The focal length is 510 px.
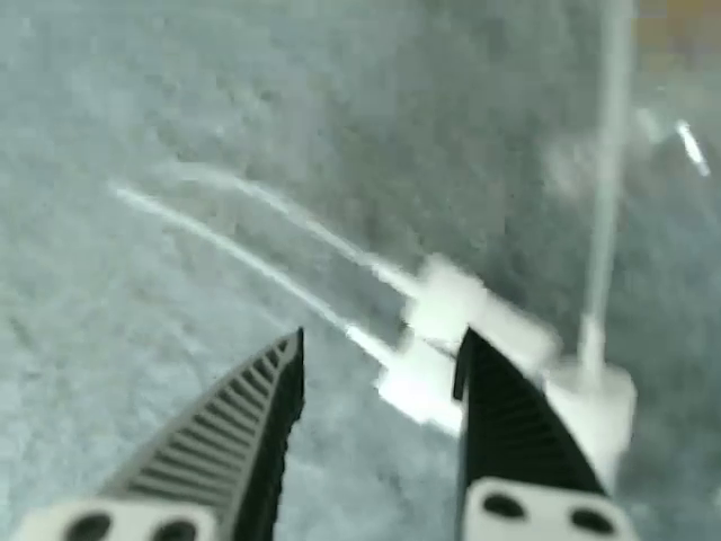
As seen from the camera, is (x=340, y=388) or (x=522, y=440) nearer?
(x=522, y=440)

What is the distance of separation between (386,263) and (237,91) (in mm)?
76

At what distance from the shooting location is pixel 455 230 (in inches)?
6.27

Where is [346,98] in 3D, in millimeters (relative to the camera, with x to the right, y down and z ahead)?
(-4, -56, 163)

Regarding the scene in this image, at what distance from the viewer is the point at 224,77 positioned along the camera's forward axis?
6.75 inches

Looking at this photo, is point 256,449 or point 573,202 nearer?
point 256,449

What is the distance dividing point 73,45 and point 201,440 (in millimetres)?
163

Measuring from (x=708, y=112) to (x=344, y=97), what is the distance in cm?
10.4

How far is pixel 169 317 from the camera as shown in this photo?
0.611 feet

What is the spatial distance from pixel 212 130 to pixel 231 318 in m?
0.066

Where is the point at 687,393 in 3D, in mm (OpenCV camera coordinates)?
(97, 35, 150)

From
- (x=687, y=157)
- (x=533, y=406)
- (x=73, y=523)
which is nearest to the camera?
(x=73, y=523)

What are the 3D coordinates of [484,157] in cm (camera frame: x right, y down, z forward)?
(3.8, -3.5, 15.5)

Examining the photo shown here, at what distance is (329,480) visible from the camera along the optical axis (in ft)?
0.588

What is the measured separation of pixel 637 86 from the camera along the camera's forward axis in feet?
0.470

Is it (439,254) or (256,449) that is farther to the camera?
(439,254)

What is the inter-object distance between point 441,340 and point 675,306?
0.223 ft

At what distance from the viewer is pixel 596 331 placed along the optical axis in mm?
150

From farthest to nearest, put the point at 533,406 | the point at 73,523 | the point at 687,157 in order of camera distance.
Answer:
1. the point at 687,157
2. the point at 533,406
3. the point at 73,523

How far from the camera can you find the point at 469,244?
0.159 meters

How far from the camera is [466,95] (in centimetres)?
15.4

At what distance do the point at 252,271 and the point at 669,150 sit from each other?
13.3cm

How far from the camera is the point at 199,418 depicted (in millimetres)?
96
